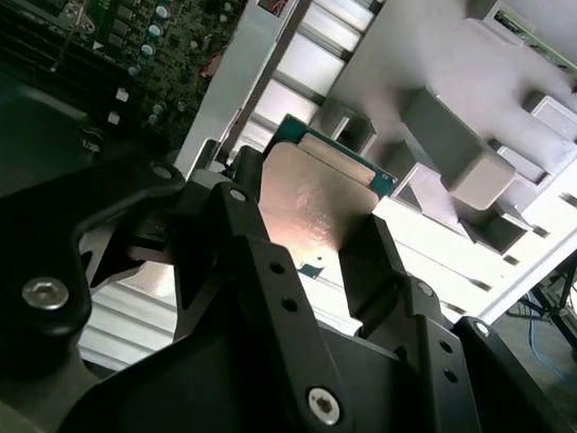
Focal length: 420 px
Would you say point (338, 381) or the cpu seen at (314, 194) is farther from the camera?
the cpu seen at (314, 194)
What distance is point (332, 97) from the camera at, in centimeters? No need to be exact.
roughly 35 cm
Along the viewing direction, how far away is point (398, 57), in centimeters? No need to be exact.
roughly 33 cm
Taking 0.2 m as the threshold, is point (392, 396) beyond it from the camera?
no
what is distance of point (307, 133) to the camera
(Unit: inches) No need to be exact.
roughly 5 in
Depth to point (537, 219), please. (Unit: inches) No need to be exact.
roughly 16 in
